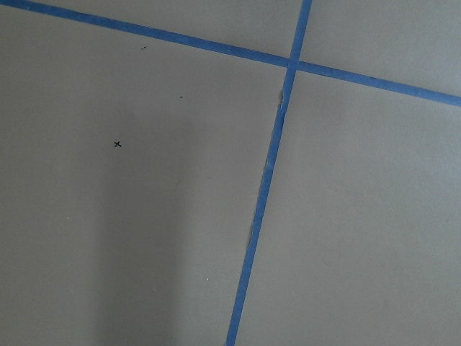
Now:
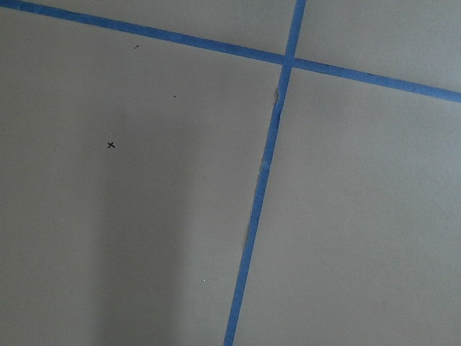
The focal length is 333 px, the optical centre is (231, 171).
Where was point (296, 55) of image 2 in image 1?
[301, 58]
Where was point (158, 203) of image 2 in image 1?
[162, 202]
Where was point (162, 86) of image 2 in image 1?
[168, 87]
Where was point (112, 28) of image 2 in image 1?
[120, 29]
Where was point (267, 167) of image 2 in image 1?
[271, 168]
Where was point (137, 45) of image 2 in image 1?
[145, 46]
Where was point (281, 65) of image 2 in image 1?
[286, 68]
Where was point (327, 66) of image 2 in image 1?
[331, 69]
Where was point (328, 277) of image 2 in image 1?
[329, 278]
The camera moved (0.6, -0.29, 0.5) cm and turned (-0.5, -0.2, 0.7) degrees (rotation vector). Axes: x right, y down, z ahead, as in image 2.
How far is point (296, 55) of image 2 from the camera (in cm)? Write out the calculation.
Match in image 1: (301, 58)
Lens distortion: small
Without the rotation = (301, 58) rotated by (0.5, 0.2, -0.7) degrees = (301, 54)
Shift in x = 301 - 296 = 5 px, too small to triangulate
Depth ≈ 35.2 cm
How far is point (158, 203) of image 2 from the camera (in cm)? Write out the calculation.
Match in image 1: (162, 202)
Lens distortion: small
Without the rotation = (162, 202) rotated by (0.5, 0.2, -0.7) degrees = (164, 200)
Shift in x = 164 - 158 = 6 px, too small to triangulate
Depth ≈ 35.9 cm
